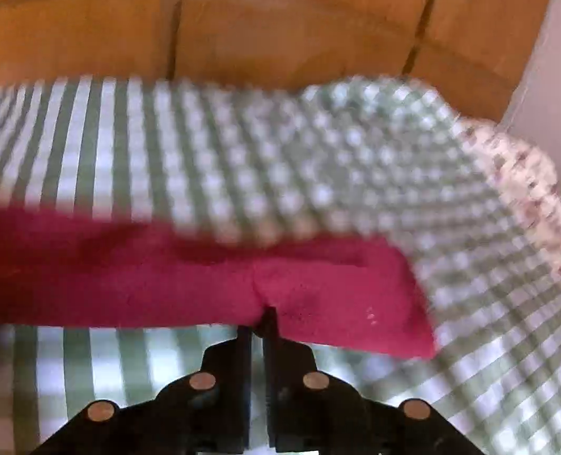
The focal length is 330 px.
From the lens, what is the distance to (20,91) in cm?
27.4

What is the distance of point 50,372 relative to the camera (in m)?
0.116

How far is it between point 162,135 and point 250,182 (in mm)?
96

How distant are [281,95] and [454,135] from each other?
0.801 feet

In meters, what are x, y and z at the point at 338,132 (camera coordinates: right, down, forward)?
(0.066, -0.107, 0.354)

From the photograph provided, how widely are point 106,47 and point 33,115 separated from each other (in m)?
0.150

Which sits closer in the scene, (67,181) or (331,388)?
(331,388)

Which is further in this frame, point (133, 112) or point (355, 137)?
point (355, 137)

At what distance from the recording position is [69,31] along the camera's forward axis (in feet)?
0.960

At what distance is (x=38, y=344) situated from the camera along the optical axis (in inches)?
4.86

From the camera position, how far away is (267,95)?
1.234 feet

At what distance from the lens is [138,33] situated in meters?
0.336

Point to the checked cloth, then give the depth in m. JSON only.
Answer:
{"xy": [306, 160], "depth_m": 0.298}

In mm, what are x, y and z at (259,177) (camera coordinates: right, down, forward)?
(-17, -42, 272)

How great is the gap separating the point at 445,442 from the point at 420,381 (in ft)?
0.416

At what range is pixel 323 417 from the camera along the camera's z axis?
0.068 m

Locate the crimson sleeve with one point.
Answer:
(306, 287)

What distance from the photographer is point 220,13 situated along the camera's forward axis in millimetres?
356

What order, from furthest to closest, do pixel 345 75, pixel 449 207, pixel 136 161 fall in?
1. pixel 345 75
2. pixel 449 207
3. pixel 136 161
